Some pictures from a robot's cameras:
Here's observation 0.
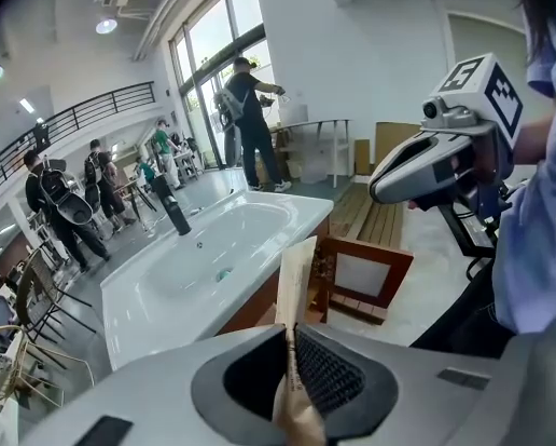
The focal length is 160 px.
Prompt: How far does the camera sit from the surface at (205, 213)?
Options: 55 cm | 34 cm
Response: 55 cm

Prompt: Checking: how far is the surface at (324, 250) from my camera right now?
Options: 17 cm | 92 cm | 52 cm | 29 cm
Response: 52 cm

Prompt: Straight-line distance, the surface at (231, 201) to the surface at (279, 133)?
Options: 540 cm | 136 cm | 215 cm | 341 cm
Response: 215 cm

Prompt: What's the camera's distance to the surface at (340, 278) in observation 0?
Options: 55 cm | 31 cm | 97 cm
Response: 55 cm

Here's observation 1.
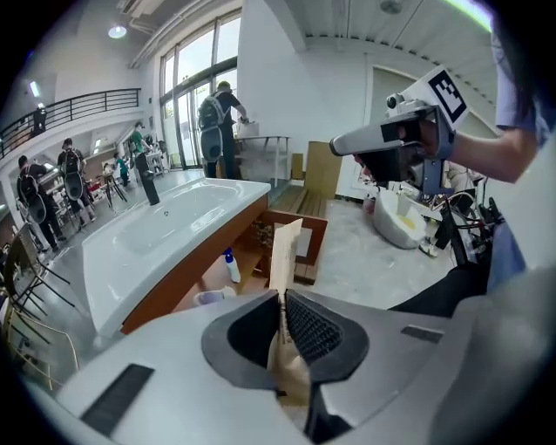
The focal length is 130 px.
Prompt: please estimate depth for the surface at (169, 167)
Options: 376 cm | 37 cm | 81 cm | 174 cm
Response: 376 cm

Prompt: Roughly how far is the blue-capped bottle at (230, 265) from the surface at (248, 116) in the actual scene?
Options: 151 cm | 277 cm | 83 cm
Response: 277 cm

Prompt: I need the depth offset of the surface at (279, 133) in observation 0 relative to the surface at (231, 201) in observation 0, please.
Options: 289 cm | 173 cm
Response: 173 cm

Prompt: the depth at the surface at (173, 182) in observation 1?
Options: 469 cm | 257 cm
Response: 257 cm

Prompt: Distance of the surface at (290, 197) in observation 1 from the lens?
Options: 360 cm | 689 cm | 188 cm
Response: 188 cm

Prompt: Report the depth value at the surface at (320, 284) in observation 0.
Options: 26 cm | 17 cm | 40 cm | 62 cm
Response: 62 cm

